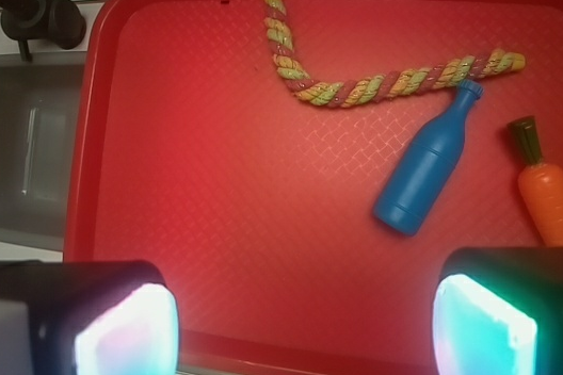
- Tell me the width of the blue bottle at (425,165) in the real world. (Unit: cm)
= 3.2
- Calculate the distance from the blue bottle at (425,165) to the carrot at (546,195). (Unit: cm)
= 7.8
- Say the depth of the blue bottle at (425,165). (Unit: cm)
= 22.0
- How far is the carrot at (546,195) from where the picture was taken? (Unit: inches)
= 8.3
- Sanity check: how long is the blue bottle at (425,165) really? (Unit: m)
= 0.109
